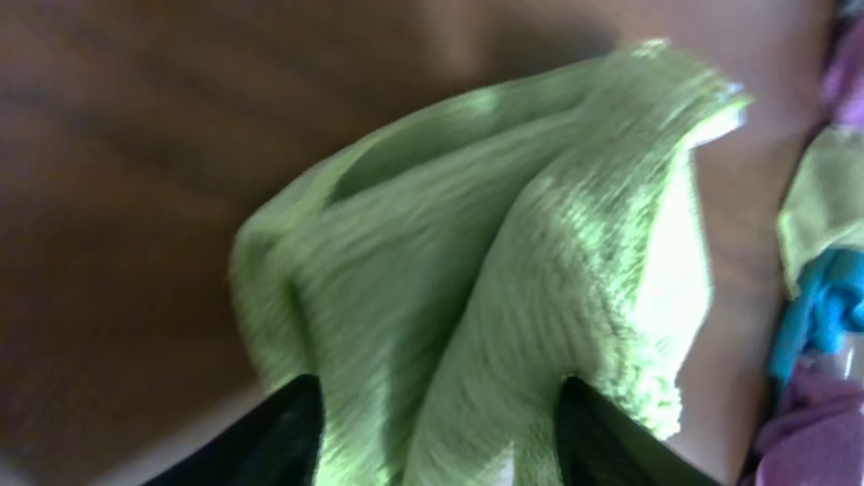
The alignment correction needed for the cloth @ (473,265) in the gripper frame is 1.0 cm to the right and 2.1 cm up.
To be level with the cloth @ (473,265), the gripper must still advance 2.2 cm.
